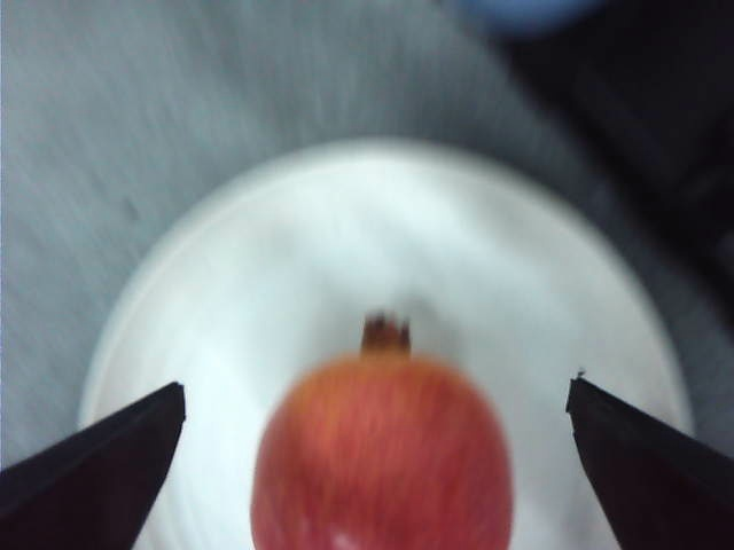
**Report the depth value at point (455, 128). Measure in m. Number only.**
0.202

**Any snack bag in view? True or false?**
False.

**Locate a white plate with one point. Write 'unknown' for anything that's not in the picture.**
(287, 275)

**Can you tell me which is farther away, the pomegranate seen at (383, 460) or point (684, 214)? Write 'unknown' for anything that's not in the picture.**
point (684, 214)

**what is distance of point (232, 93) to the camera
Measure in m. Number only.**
0.208

